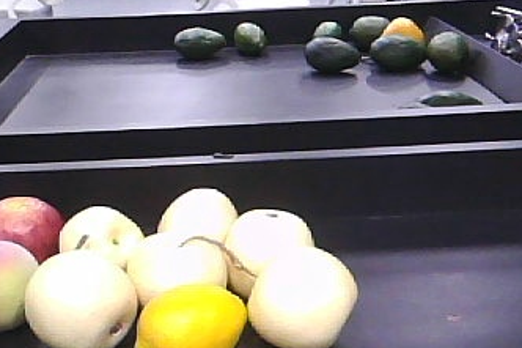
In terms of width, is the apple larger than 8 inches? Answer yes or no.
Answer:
No
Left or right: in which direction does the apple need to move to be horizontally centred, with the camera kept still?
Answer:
right
